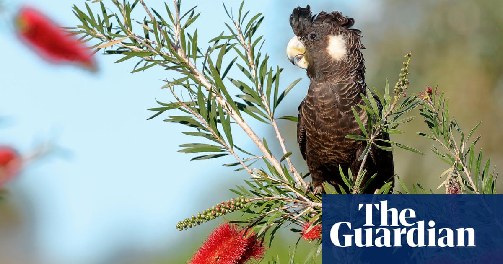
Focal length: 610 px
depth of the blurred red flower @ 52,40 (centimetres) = 65
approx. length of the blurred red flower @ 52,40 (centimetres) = 10
